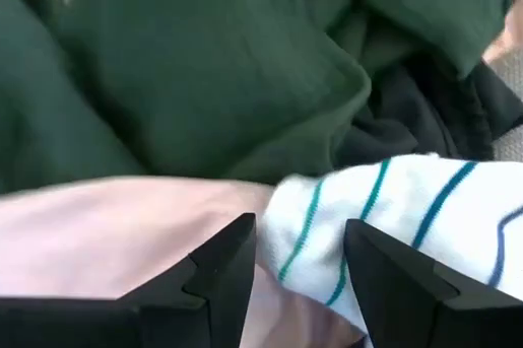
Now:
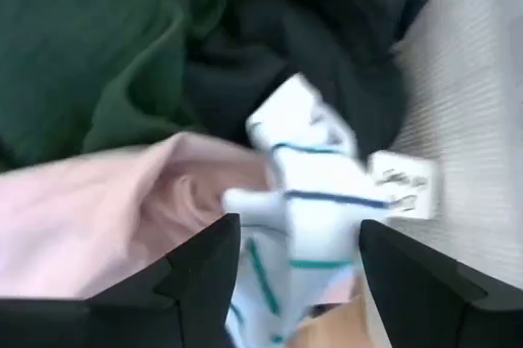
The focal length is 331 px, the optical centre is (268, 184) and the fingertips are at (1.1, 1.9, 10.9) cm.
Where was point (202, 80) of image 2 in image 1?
[354, 140]
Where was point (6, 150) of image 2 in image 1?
[150, 155]
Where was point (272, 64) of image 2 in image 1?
[410, 139]
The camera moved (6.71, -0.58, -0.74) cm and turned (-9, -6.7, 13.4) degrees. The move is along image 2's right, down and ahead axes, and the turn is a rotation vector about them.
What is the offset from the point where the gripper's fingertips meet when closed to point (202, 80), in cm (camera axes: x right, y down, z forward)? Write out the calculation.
Match in image 1: (354, 140)
Lens distortion: small
Corrected for the turn = (354, 140) rotated by (9, 6.7, -13.4) degrees = (381, 58)
Parallax in x = 381 - 202 = 179 px
Pixels from centre = 381 - 268 = 113 px
Depth = (focal length · move right - pixels from centre · move ahead) / parallax = (331 · 6.71 - 113 · (-0.74)) / 179 = (2221.01 - (-83.62)) / 179 = 2304.63 / 179 = 12.9 cm
Right of the camera = (x - centre x) · depth / focal length = (202 - 268) · 12.9 / 331 = -2.6 cm
Down from the camera = (y - centre y) · depth / focal length = (80 - 184) · 12.9 / 331 = -4.1 cm
From the fingertips = (right, down, depth) - fingertips = (-2.6, -4.1, 12.9) - (1.1, 1.9, 10.9) = (-3.7, -6.0, 2.0) cm
Would closing now pinch that exact spot? no
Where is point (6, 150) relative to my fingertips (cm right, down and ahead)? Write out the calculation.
Match in image 1: (150, 155)
Lens distortion: small
Corrected for the turn = (150, 155) rotated by (9, 6.7, -13.4) degrees = (181, 127)
Parallax in x = 181 - 6 = 175 px
Pixels from centre = 181 - 268 = -87 px
Depth = (focal length · move right - pixels from centre · move ahead) / parallax = (331 · 6.71 - (-87) · (-0.74)) / 175 = (2221.01 - 64.38) / 175 = 2156.63 / 175 = 12.3 cm
Right of the camera ≈ -9.9 cm
Down from the camera ≈ -1.3 cm
From the fingertips = (right, down, depth) - fingertips = (-9.9, -1.3, 12.3) - (1.1, 1.9, 10.9) = (-11.0, -3.2, 1.4) cm
Would closing now pinch that exact spot? no
